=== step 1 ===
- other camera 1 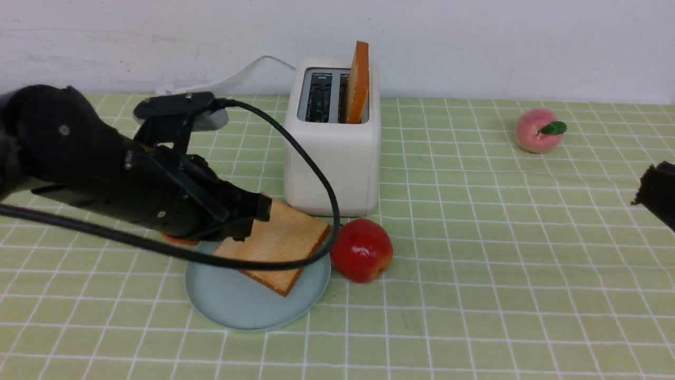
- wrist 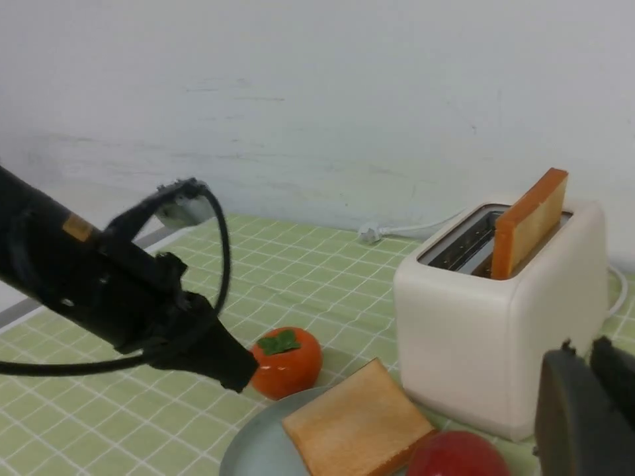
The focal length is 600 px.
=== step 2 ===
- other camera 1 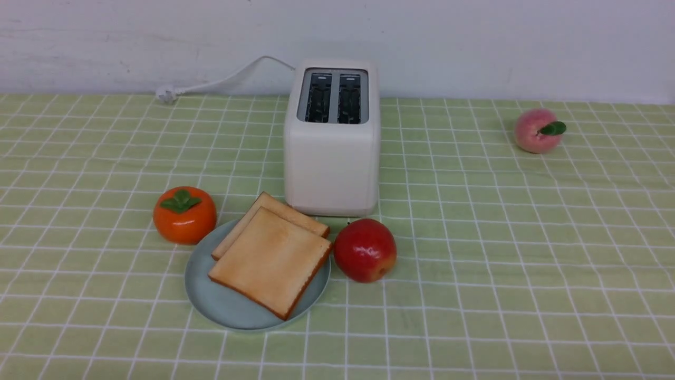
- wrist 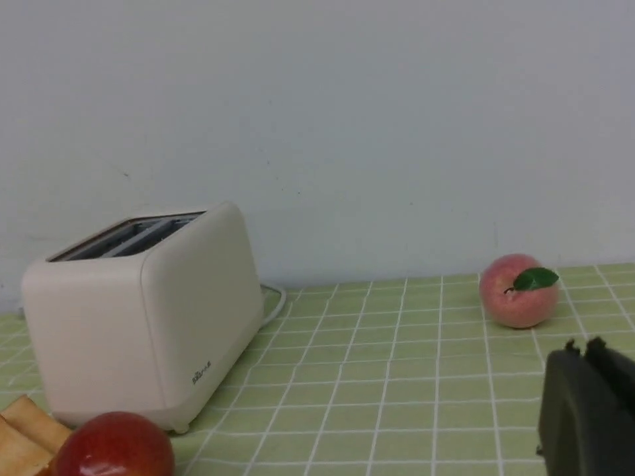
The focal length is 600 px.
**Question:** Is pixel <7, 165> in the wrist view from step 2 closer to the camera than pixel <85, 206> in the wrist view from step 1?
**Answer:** Yes

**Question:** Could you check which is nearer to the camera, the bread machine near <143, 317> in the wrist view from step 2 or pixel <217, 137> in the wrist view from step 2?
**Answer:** The bread machine near <143, 317> in the wrist view from step 2

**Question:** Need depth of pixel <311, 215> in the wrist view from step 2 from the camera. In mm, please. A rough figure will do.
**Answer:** 847 millimeters

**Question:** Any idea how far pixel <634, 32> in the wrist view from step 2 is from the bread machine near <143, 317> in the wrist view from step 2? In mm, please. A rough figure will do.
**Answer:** 617 millimeters

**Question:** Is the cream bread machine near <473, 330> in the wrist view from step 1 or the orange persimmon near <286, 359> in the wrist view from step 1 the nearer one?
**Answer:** The cream bread machine

